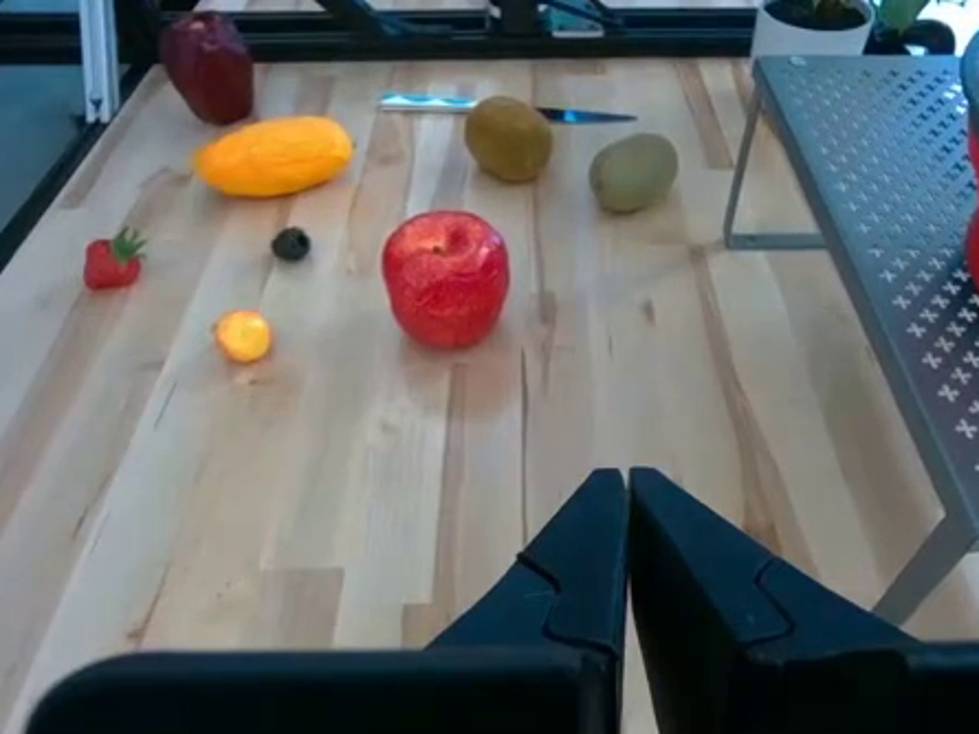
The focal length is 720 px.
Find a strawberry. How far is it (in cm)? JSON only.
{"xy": [115, 256], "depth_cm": 46.7}
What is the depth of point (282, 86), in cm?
66.2
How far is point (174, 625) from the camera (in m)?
0.331
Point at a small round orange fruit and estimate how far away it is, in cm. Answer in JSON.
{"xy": [240, 326], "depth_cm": 42.3}
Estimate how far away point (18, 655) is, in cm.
32.0
